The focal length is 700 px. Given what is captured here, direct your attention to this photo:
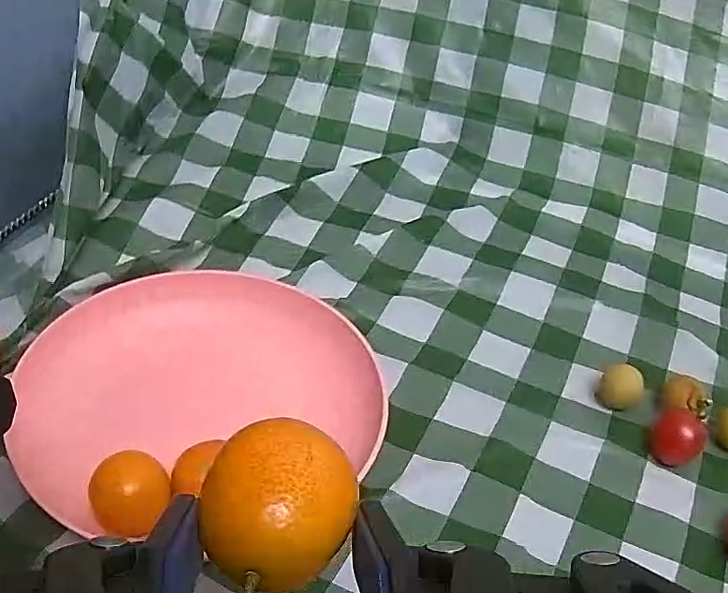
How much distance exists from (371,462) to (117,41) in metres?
0.377

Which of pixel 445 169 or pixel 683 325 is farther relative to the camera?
pixel 445 169

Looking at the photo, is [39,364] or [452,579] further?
[39,364]

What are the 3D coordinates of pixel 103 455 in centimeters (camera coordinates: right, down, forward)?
(-13.0, 7.9, 32.8)

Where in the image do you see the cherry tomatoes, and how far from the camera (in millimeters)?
[677,436], 355 millimeters

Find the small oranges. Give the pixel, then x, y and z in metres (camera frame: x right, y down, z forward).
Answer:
(130, 492), at (-0.101, 0.085, 0.285)

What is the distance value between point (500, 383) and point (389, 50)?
337mm

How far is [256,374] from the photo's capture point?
1.267ft

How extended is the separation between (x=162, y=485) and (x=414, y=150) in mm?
365

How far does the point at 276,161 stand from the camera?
0.563 metres

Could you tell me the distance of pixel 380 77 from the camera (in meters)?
0.602

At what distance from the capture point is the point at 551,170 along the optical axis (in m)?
0.570

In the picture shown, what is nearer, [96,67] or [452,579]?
[452,579]

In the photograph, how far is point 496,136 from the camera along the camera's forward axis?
588 millimetres

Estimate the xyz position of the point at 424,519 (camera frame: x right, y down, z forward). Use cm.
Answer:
(3.1, 10.6, 32.5)

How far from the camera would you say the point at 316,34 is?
1.979 ft

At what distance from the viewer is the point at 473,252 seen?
1.620 feet

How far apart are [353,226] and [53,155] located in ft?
0.728

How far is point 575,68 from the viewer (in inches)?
22.32

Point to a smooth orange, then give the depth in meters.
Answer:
(280, 501), 0.123 meters
